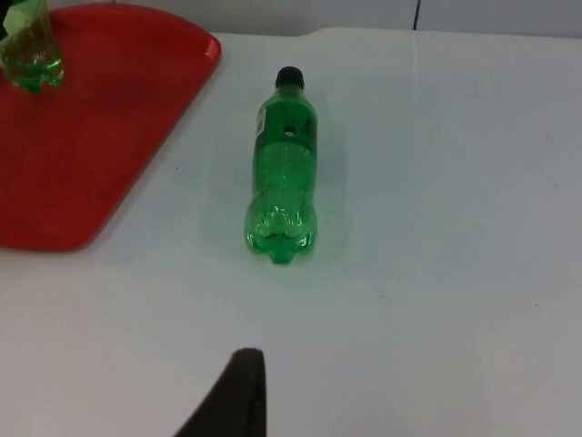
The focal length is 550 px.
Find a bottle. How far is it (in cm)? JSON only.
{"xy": [282, 220], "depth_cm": 44.9}
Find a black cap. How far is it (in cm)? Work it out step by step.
Location: (289, 75)
Opposite edges: (278, 76), (303, 78)
Size in pixels = sqrt((303 - 278)^2 + (78 - 76)^2) = 25 px
Real size: about 2.7 cm
Distance = focal length * real size / size in pixels = 550 * 2.7 / 25 = 59.4 cm
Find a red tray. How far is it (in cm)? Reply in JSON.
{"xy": [79, 138], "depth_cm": 58.7}
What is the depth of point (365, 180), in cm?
54.8
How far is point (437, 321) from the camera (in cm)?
44.4
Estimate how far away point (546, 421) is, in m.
0.391
